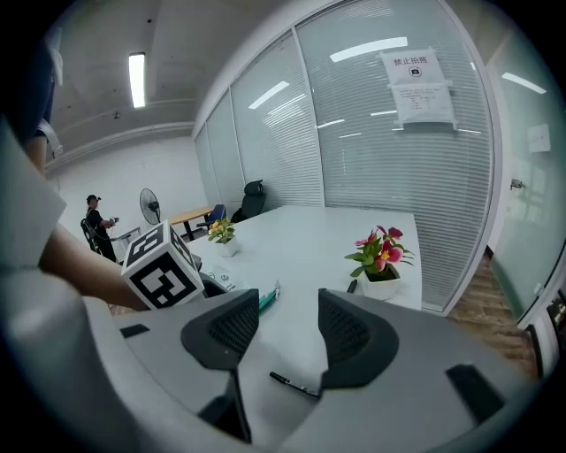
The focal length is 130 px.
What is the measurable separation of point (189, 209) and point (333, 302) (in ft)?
11.855

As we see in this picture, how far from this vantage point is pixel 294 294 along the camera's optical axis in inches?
11.67

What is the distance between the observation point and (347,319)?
6.8cm

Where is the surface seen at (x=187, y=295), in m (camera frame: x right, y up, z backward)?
(-0.105, -0.076, -0.113)

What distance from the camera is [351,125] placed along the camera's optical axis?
2.230ft

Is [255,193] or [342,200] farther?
[255,193]

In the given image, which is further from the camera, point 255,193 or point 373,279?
point 255,193

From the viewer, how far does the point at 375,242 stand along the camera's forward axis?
235 mm

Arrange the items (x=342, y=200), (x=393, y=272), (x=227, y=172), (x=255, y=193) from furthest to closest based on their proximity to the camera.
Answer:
(x=227, y=172), (x=255, y=193), (x=342, y=200), (x=393, y=272)

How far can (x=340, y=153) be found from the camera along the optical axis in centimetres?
79.7

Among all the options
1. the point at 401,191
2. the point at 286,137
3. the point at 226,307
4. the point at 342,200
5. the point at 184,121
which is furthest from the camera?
the point at 184,121

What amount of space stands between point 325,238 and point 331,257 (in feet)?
0.443

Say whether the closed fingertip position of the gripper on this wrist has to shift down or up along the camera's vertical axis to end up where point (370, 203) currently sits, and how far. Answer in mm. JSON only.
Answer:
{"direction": "up", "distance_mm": 184}

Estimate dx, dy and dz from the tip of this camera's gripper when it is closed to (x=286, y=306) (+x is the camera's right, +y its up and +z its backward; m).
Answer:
(0.007, -0.127, -0.161)

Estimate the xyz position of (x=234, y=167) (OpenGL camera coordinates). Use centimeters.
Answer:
(-71.1, 78.7, -171.4)

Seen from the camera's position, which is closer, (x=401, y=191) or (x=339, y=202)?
(x=401, y=191)

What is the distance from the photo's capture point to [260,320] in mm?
241

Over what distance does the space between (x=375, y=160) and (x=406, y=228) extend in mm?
450

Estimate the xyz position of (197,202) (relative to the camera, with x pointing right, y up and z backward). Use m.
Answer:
(-2.162, 0.544, -2.916)

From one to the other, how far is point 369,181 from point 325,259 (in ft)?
2.109

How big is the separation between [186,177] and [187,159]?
43.8cm

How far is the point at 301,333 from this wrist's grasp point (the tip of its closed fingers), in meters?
0.178

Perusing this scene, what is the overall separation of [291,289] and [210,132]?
279.0 cm

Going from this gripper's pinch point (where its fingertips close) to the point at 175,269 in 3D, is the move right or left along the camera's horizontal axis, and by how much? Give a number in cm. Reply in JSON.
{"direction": "left", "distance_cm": 10.1}

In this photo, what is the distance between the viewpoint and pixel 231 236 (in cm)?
48.7

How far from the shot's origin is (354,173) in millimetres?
789

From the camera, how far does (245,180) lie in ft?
5.341
